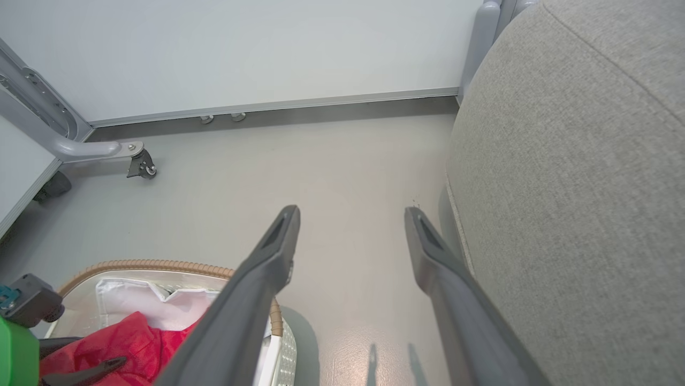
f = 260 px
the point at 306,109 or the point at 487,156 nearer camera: The point at 487,156.
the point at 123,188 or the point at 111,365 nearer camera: The point at 111,365.
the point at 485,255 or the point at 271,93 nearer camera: The point at 485,255.
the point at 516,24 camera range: 235 mm.
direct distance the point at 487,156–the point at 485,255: 93 mm.
